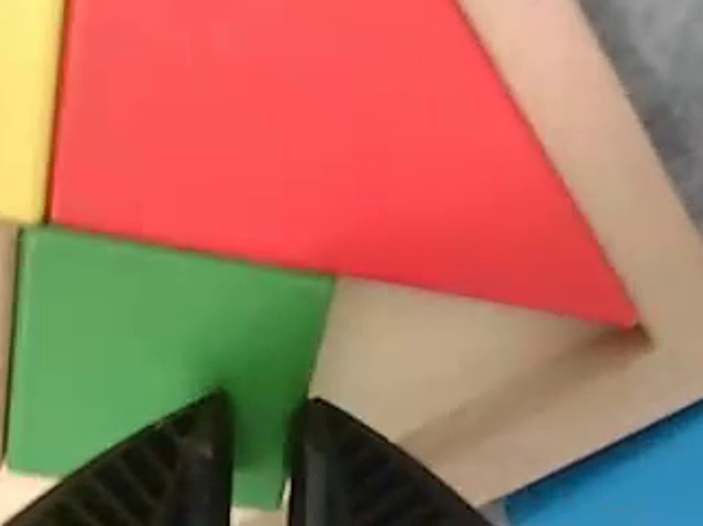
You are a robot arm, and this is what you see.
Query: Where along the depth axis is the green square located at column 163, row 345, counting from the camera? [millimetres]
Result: 116 millimetres
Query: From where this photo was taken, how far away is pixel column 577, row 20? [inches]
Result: 3.9 inches
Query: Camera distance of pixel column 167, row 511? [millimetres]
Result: 100 millimetres
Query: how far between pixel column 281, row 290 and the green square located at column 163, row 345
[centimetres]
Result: 1.6 centimetres
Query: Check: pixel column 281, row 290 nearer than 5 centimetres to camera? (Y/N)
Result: N
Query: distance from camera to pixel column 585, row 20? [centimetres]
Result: 10.0 centimetres
